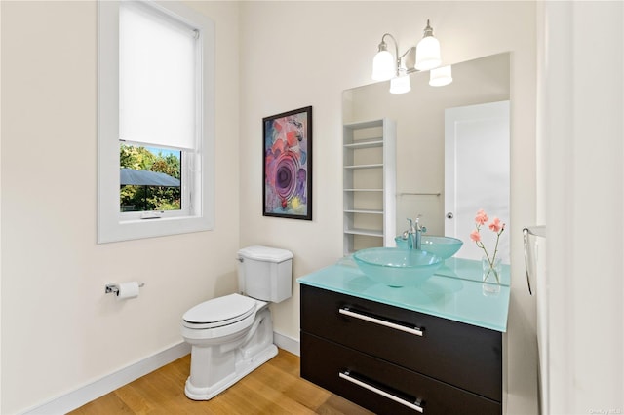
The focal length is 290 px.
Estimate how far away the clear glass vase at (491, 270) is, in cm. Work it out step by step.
Edges: (498, 258), (498, 284)
True span ~ 12.3 cm
Span in pixels = 284 - 258 = 26 px
Depth = focal length * true span / span in pixels = 290 * 12.3 / 26 = 137.2 cm
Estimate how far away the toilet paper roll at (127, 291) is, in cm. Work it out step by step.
Edges: (118, 289), (140, 289)
True span ~ 13.6 cm
Span in pixels = 140 - 118 = 22 px
Depth = focal length * true span / span in pixels = 290 * 13.6 / 22 = 179.3 cm
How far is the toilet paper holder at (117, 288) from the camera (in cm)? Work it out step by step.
Edges: (105, 287), (143, 286)
True span ~ 23.9 cm
Span in pixels = sqrt((143 - 105)**2 + (287 - 286)**2) = 38 px
Depth = focal length * true span / span in pixels = 290 * 23.9 / 38 = 182.4 cm
